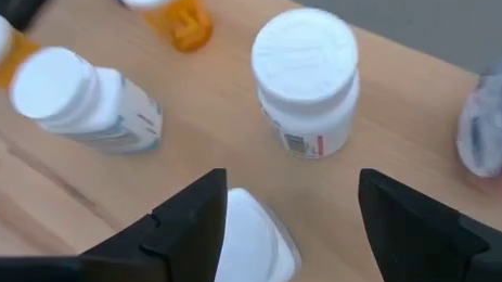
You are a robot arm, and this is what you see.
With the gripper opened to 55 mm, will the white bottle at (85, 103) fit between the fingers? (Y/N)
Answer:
Y
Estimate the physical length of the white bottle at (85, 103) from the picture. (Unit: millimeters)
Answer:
89 mm end to end.
